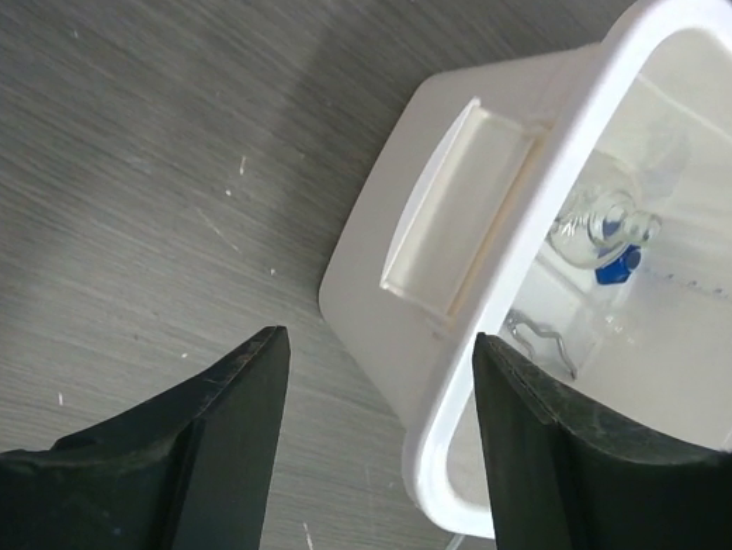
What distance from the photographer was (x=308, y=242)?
0.349 m

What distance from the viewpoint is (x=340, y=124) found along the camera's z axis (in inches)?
13.21

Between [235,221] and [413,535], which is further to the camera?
[413,535]

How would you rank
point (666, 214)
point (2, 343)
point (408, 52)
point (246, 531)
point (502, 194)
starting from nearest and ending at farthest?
1. point (246, 531)
2. point (502, 194)
3. point (2, 343)
4. point (408, 52)
5. point (666, 214)

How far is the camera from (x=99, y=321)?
0.310m

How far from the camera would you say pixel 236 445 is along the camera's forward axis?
0.332 ft

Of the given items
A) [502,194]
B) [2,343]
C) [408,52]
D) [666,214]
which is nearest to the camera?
[502,194]

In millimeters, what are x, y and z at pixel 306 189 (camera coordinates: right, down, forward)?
(-36, -52, 339)

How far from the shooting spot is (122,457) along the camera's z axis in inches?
2.46

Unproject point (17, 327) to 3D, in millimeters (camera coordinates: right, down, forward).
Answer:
(-183, 27, 294)

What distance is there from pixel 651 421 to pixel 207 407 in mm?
441

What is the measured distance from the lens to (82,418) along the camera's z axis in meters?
0.321

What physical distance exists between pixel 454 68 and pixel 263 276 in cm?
18.2

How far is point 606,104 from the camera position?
0.188m

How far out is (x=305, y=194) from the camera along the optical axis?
33.9 centimetres

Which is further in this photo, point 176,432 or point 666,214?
point 666,214

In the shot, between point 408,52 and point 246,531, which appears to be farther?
point 408,52

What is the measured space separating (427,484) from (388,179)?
0.586 feet

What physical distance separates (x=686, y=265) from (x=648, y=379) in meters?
0.099

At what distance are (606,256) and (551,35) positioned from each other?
16.0cm

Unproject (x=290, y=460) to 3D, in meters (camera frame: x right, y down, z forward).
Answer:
(-0.054, 0.131, 0.391)

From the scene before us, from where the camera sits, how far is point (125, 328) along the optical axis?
0.317 meters

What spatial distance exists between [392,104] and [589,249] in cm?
17.0
